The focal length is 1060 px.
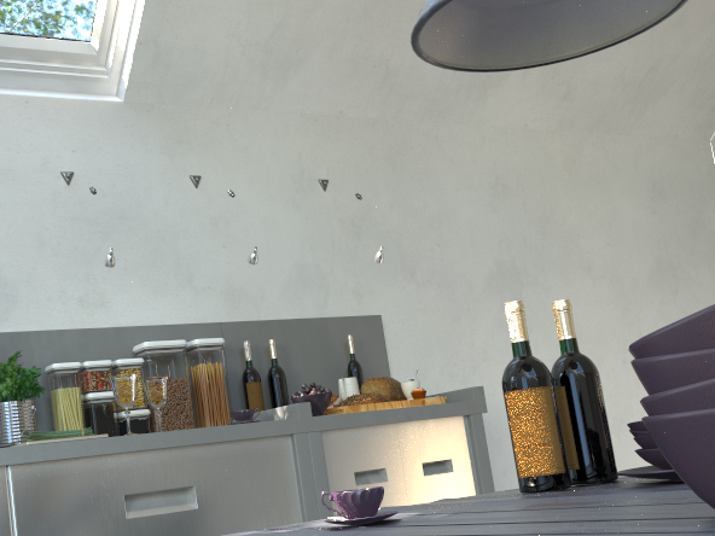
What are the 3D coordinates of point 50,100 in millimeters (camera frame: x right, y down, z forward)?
(-1141, -624, 3878)

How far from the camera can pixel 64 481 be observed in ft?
9.95

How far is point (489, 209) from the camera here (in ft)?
16.4

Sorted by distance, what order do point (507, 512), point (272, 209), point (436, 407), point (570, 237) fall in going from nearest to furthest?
1. point (507, 512)
2. point (436, 407)
3. point (272, 209)
4. point (570, 237)

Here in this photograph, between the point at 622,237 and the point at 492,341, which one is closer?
the point at 492,341

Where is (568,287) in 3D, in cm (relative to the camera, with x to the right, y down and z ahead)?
(100, 10, 518)

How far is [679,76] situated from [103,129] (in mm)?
3095

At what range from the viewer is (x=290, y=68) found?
436cm

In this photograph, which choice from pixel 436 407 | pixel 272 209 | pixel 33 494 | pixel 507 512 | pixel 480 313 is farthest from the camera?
pixel 480 313

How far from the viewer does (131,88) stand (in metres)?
4.04

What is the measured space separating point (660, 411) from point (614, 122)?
4727mm

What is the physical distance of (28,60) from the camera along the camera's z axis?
12.8 ft

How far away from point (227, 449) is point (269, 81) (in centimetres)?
168

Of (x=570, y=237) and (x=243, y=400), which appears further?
(x=570, y=237)

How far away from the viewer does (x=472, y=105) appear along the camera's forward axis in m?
5.00

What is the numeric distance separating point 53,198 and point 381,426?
1.44 metres

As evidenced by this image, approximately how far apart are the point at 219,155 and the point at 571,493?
2.75 metres

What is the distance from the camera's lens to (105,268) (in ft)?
12.6

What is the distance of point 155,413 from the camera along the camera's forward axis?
3683 millimetres

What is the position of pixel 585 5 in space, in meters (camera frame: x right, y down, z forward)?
(0.38, -0.44, 1.83)

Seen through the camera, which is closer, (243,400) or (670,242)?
(243,400)

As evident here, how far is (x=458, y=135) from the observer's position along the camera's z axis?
197 inches

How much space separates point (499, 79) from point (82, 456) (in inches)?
111
